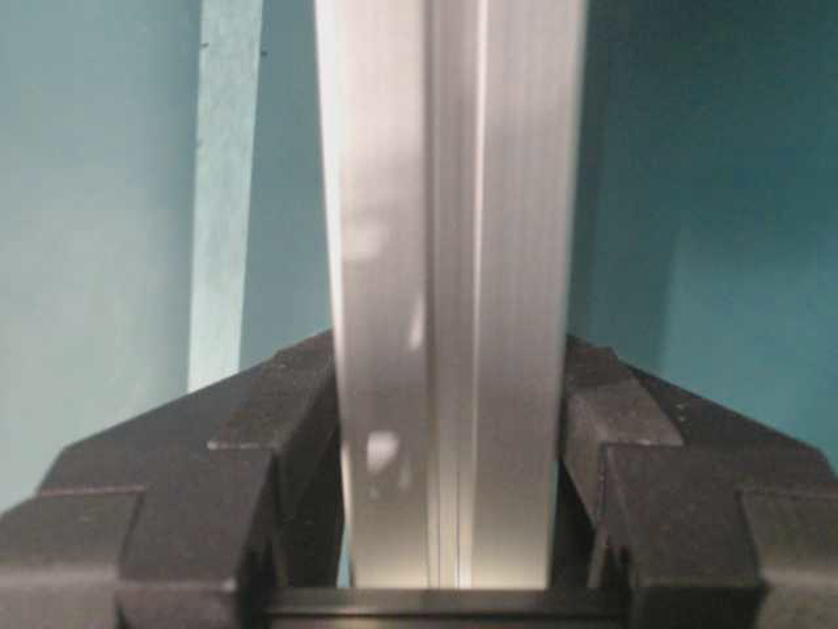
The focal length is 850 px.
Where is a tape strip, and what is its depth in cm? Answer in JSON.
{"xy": [224, 195], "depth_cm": 18.7}
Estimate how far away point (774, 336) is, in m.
0.207
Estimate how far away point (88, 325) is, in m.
0.202
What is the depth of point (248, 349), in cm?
20.5
